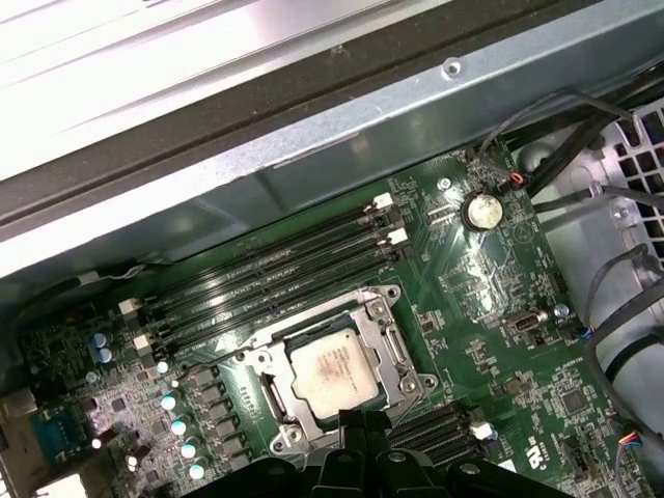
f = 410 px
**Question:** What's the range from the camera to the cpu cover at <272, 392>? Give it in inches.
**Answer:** around 9.1 in

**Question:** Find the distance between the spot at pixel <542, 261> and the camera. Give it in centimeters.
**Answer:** around 23.9 cm

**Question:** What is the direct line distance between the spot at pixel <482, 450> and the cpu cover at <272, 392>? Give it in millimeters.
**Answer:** around 120 mm

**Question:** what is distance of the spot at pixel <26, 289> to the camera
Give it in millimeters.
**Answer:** around 162 mm

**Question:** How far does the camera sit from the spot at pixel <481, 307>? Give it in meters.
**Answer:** around 0.238 m

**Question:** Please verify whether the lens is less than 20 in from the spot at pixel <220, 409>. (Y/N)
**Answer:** Y

